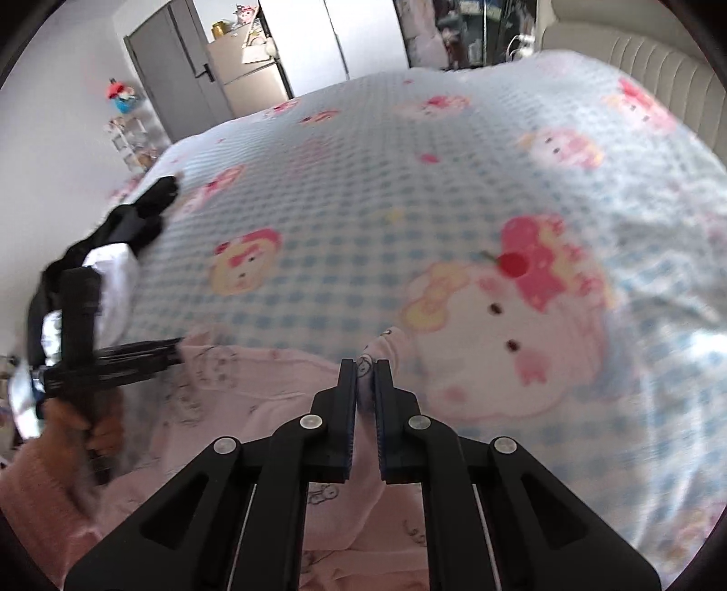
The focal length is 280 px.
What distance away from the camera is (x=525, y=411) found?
14.5 cm

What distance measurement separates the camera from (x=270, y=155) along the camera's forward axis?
21.80 inches

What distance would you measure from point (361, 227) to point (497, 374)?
204 mm

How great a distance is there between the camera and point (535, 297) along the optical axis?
0.640 feet

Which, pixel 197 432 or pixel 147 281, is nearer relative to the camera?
pixel 197 432

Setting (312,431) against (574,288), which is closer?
(312,431)

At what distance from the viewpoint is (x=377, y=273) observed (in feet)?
0.82

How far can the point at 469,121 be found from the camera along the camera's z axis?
441 mm

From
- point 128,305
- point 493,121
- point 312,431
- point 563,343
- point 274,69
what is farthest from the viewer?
point 274,69

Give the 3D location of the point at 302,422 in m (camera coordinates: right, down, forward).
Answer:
(-0.017, 0.036, 0.073)

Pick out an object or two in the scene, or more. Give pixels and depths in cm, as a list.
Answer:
- pink garment (255, 391): 19.1 cm
- checked blanket (346, 191): 35.9 cm

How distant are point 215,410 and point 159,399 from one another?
0.245 feet

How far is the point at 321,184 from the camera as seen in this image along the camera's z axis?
0.39 m

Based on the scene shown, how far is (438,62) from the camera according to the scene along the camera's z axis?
4.063ft

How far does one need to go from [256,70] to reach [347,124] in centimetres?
153.0

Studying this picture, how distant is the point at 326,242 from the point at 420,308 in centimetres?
13.4

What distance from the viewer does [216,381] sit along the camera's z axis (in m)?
0.20

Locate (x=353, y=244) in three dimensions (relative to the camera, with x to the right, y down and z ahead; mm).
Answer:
(-8, -52, 284)
